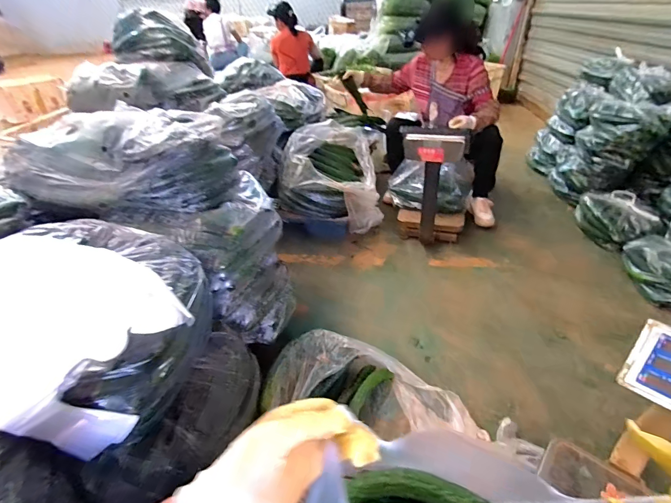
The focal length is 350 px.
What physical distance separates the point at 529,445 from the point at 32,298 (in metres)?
1.182

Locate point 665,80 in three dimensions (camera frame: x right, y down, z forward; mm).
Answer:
(1751, -909, 1863)

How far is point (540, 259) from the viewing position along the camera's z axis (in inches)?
60.33

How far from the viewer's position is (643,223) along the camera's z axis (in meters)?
1.464

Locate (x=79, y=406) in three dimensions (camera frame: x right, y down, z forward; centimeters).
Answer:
(-38.5, 23.4, 52.9)

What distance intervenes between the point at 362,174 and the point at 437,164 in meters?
0.496

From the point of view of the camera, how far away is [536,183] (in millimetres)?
2153

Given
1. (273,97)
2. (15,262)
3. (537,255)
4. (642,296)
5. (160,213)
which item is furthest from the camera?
(273,97)

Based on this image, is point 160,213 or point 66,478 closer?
point 66,478

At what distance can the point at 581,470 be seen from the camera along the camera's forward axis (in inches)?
30.08

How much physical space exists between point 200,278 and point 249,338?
12.49 inches

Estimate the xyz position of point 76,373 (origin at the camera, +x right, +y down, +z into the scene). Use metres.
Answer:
(-0.385, 0.181, 0.524)

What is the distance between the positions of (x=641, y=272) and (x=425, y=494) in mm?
1404

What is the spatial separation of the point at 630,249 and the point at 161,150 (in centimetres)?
166.0

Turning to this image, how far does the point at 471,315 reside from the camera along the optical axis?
4.108 feet

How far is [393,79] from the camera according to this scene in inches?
79.47

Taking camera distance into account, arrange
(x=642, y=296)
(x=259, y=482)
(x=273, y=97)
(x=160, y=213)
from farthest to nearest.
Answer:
(x=273, y=97)
(x=642, y=296)
(x=160, y=213)
(x=259, y=482)

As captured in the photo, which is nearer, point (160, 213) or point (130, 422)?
point (130, 422)

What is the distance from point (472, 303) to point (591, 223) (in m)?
0.796

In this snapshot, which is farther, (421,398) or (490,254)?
(490,254)

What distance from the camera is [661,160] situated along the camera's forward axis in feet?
5.337

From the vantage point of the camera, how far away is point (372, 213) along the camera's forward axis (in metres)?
1.647

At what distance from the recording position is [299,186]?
1.512 meters
